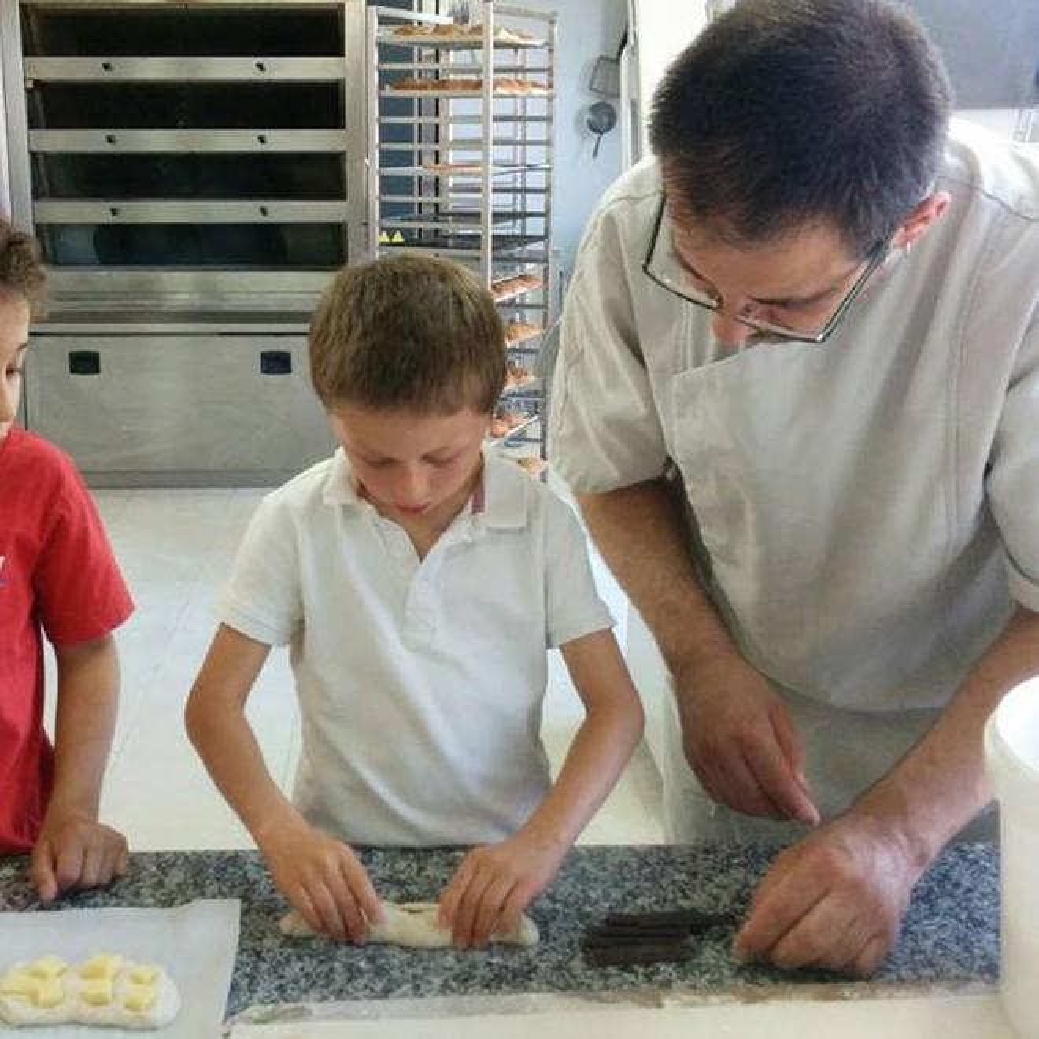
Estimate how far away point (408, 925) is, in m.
0.801
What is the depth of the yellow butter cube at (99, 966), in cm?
74.9
